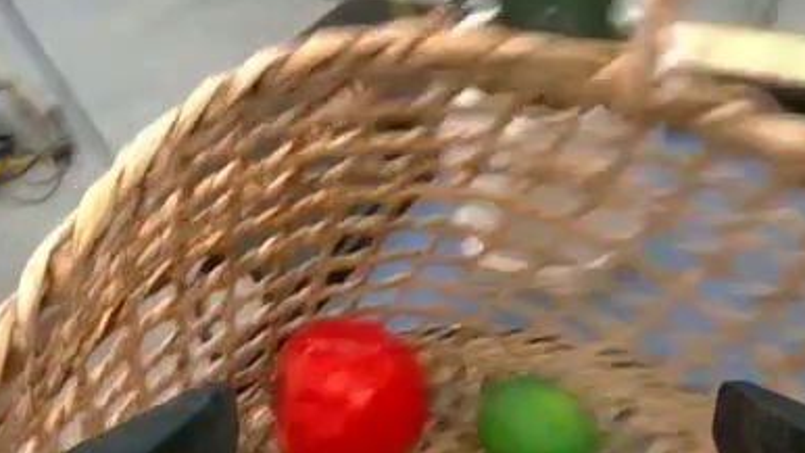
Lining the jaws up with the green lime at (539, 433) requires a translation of 0.045 meters right and 0.104 meters down.
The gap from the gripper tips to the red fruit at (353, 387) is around 0.185 meters.
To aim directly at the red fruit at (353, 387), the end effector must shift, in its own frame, down.
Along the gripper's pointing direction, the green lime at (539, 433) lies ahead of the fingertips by 0.172 meters.
